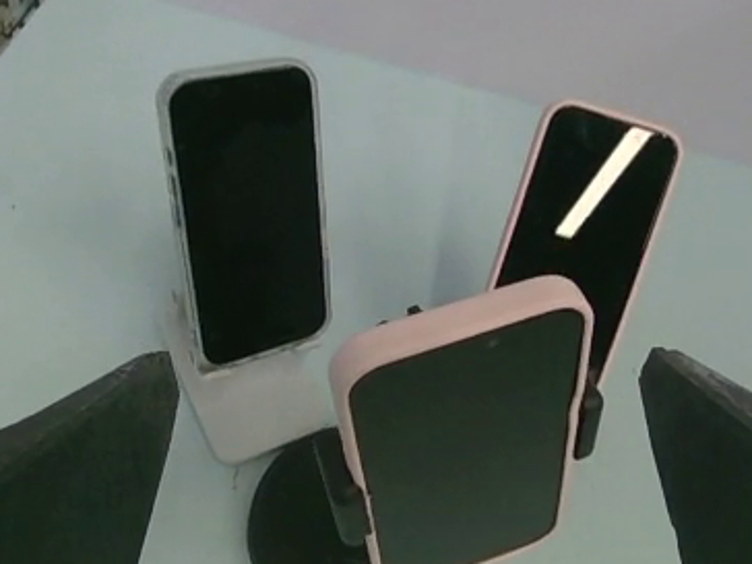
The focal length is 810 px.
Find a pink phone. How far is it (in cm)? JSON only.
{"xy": [457, 395], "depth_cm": 22.7}
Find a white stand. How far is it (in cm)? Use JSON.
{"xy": [255, 405], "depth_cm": 45.0}
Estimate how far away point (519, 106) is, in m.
0.70
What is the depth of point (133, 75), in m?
0.60
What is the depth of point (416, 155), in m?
0.62
